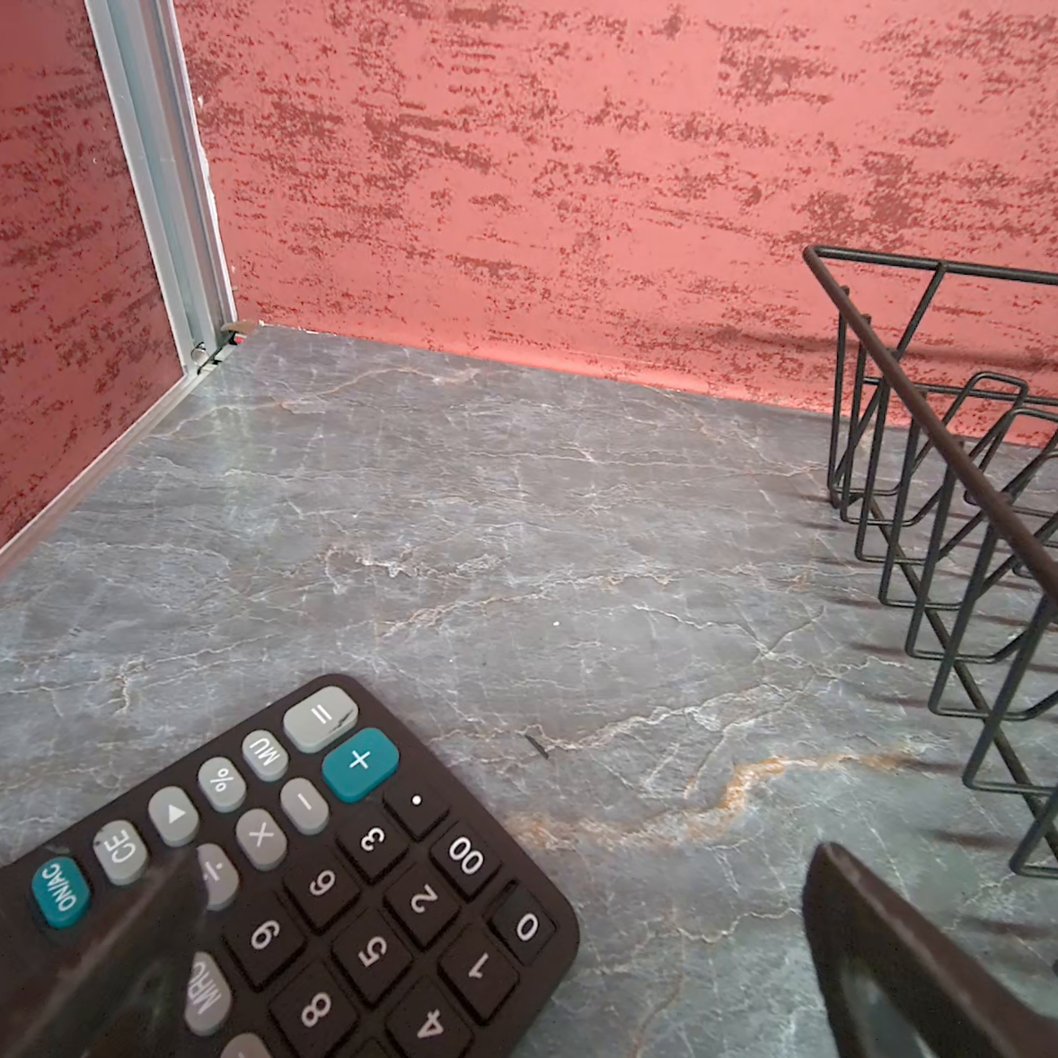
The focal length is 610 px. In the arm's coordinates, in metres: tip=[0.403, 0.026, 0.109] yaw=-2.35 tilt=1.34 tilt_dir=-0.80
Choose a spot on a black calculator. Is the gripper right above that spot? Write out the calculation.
Black calculator: pixel (386, 933)
Where the gripper would land: (471, 1032)
Offset right in the picture ≈ -0.023 m
Offset up in the picture ≈ 0.020 m
Picture right, in the arm's axes = (cos(yaw), sin(yaw)) = (cos(-2.35), sin(-2.35)) = (-0.703, -0.711)
Picture up, in the arm's axes = (-sin(yaw), cos(yaw)) = (0.711, -0.703)
Move = offset right × picture right + offset up × picture up = -0.023 × (-0.703, -0.711) + 0.020 × (0.711, -0.703) = (0.030, 0.002) m
Goal = tip + move = (0.403, 0.026) + (0.030, 0.002) = (0.433, 0.028) m
Distance to move = √(0.030² + 0.002²) = 0.030 m
Lined up (within 0.02 m)? 0.030 ≥ 0.02, so no
